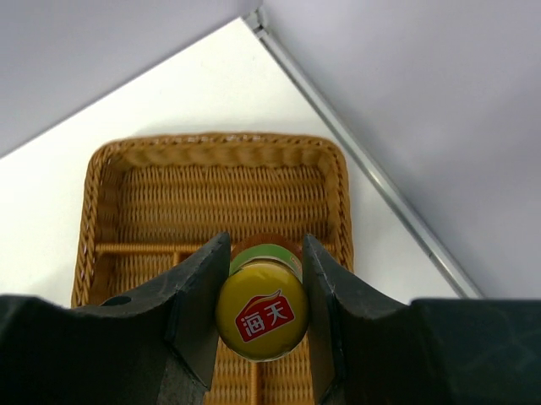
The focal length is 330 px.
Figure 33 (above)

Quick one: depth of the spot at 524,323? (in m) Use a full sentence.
In camera coordinates, the spot at 524,323 has a depth of 0.033 m.
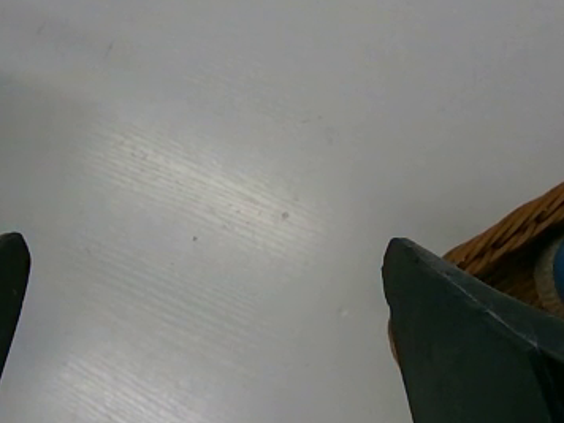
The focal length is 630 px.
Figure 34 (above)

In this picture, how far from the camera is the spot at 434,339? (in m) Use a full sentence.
The distance between the camera and the spot at 434,339 comes out to 0.117 m.
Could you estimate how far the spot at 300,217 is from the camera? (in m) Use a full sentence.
The spot at 300,217 has a depth from the camera of 0.412 m.
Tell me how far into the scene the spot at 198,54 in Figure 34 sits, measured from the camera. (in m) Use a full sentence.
Relative to the camera, the spot at 198,54 in Figure 34 sits at a depth of 0.442 m.
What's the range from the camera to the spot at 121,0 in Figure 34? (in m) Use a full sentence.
The spot at 121,0 in Figure 34 appears at a camera distance of 0.458 m.
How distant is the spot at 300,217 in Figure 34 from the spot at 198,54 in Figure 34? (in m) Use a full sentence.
Measured in 3D, the distance from the spot at 198,54 in Figure 34 to the spot at 300,217 in Figure 34 is 0.140 m.
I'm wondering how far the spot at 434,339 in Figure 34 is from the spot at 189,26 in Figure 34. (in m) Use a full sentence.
A string stretched from the spot at 189,26 in Figure 34 to the spot at 434,339 in Figure 34 would measure 0.379 m.
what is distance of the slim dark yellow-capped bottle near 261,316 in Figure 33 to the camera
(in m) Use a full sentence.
The depth of the slim dark yellow-capped bottle near 261,316 in Figure 33 is 0.111 m.
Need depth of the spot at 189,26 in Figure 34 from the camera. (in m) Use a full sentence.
The spot at 189,26 in Figure 34 sits 0.447 m from the camera.
